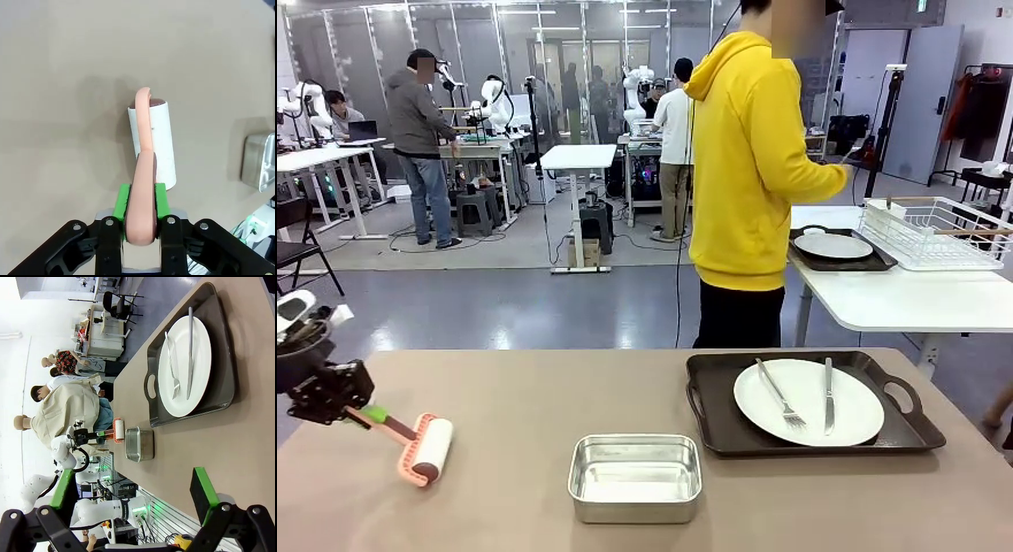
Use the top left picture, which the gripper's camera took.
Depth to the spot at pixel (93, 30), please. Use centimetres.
20.8 cm.

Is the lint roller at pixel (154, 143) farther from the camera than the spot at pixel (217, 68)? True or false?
False.

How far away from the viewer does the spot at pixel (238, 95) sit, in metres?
0.366 m.

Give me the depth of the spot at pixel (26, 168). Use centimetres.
19.4 cm.

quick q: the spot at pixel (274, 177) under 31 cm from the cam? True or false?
False.

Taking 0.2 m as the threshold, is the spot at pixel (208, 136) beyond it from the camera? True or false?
True.

